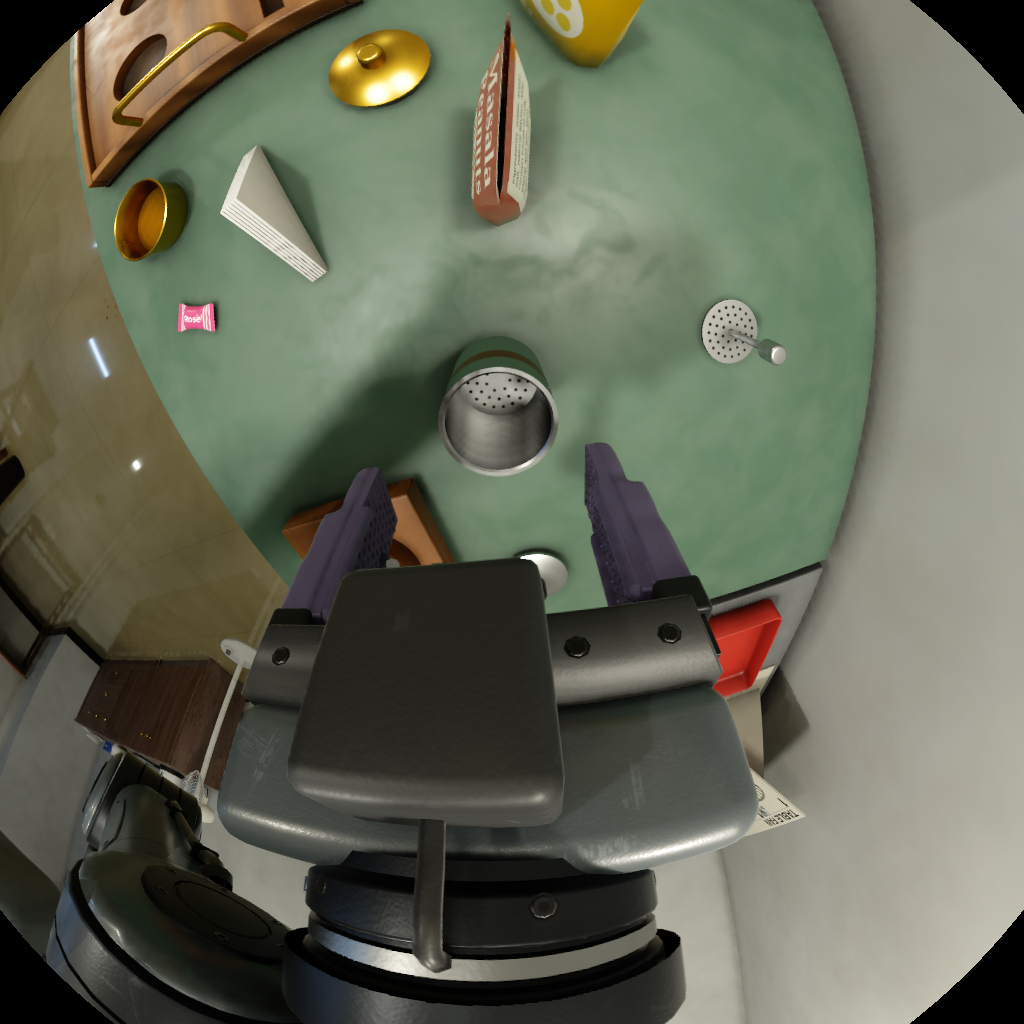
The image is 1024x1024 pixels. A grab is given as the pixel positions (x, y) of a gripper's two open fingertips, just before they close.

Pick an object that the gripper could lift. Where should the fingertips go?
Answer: [[197, 344], [198, 290]]

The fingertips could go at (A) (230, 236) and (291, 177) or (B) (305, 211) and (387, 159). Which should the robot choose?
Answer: A

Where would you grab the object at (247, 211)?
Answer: [[229, 236], [293, 177]]

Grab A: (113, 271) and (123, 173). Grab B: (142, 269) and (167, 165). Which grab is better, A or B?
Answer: B

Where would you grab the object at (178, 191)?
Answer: [[155, 270], [172, 165]]

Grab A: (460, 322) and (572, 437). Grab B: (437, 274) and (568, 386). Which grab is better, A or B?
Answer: A

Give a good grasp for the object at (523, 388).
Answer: [[425, 403], [570, 401]]

